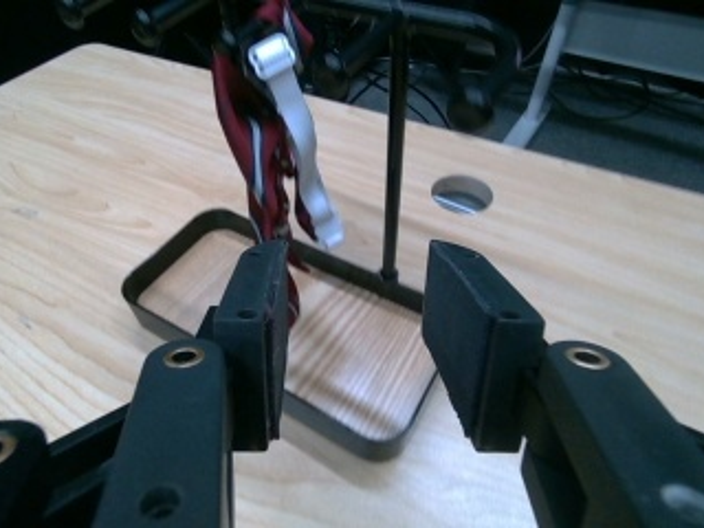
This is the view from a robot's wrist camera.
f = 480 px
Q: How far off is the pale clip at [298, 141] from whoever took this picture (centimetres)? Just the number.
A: 19.5
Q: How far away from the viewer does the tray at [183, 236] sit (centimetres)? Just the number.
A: 33.3
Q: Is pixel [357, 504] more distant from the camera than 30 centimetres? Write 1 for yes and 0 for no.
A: 0
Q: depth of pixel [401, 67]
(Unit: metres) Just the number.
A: 0.196
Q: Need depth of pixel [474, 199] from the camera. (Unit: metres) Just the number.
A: 0.405
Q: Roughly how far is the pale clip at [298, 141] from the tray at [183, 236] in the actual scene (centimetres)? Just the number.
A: 17.2
